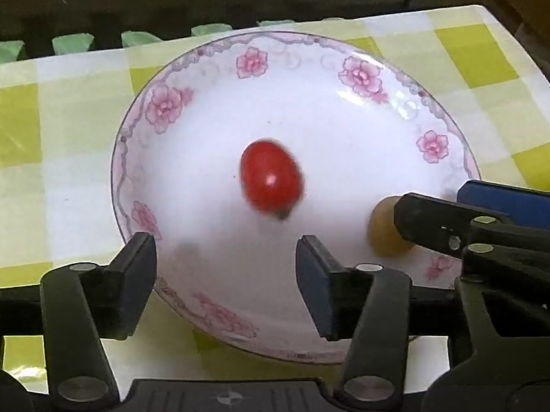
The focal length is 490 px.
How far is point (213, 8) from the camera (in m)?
0.314
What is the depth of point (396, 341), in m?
0.072
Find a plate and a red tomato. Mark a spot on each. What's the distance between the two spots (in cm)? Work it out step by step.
Plate: at (365, 133), depth ≈ 27.0 cm
Red tomato: at (271, 180), depth ≈ 22.7 cm
Offset in the image plane ≈ 6.2 cm
Depth offset = 27.0 − 22.7 = 4.3 cm
Straight-line distance = √(offset in the image plane² + depth offset²) = √(6.2² + 4.3²) = 7.5 cm
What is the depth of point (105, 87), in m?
0.278
